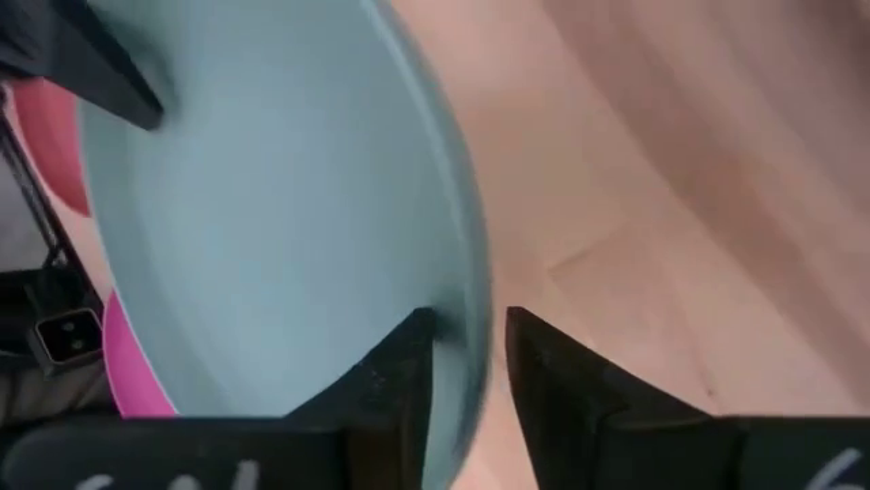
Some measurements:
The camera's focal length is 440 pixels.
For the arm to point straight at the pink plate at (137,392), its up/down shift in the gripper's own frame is 20 cm down.
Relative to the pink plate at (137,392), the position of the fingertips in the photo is higher.
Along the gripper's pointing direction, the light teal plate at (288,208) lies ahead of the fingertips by 5 cm.
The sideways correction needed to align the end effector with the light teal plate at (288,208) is 6 cm left.
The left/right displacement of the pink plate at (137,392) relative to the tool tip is 27 cm left.
